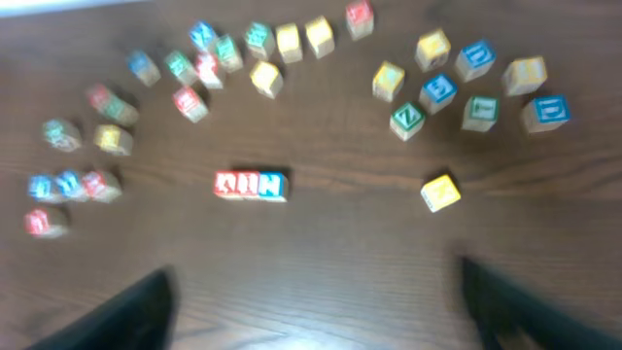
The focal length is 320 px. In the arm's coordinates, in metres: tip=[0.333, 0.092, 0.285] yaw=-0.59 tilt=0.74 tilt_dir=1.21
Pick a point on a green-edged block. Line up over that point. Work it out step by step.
Green-edged block: at (409, 116)
Spot straight below the gripper: (358, 272)
Gap right in the image ≈ 0.070 m
Gap up in the image ≈ 0.182 m
Image right, in the arm's axes = (cos(yaw), sin(yaw)) = (cos(-0.59), sin(-0.59)) = (0.831, -0.556)
Image up, in the arm's axes = (-sin(yaw), cos(yaw)) = (0.556, 0.831)
Move = gap right × image right + gap up × image up = 0.070 × (0.831, -0.556) + 0.182 × (0.556, 0.831) = (0.159, 0.112) m
Goal = tip + move = (0.333, 0.092) + (0.159, 0.112) = (0.492, 0.204) m
Length of the move = √(0.159² + 0.112²) = 0.194 m
Lined up already (within 0.02 m)? 0.194 ≥ 0.02, so no
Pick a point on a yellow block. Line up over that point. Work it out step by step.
Yellow block: at (439, 191)
Spot straight below the gripper: (358, 272)
Gap right in the image ≈ 0.096 m
Gap up in the image ≈ 0.089 m
Image right, in the arm's axes = (cos(yaw), sin(yaw)) = (cos(-0.59), sin(-0.59)) = (0.831, -0.556)
Image up, in the arm's axes = (-sin(yaw), cos(yaw)) = (0.556, 0.831)
Move = gap right × image right + gap up × image up = 0.096 × (0.831, -0.556) + 0.089 × (0.556, 0.831) = (0.129, 0.021) m
Goal = tip + move = (0.333, 0.092) + (0.129, 0.021) = (0.462, 0.113) m
Length of the move = √(0.129² + 0.021²) = 0.131 m
Lined up already (within 0.02 m)? 0.131 ≥ 0.02, so no
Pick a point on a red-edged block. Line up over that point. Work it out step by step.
Red-edged block: at (360, 14)
Spot straight below the gripper: (358, 272)
Gap right in the image ≈ 0.018 m
Gap up in the image ≈ 0.338 m
Image right, in the arm's axes = (cos(yaw), sin(yaw)) = (cos(-0.59), sin(-0.59)) = (0.831, -0.556)
Image up, in the arm's axes = (-sin(yaw), cos(yaw)) = (0.556, 0.831)
Move = gap right × image right + gap up × image up = 0.018 × (0.831, -0.556) + 0.338 × (0.556, 0.831) = (0.203, 0.271) m
Goal = tip + move = (0.333, 0.092) + (0.203, 0.271) = (0.536, 0.363) m
Length of the move = √(0.203² + 0.271²) = 0.339 m
Lined up already (within 0.02 m)? 0.339 ≥ 0.02, so no
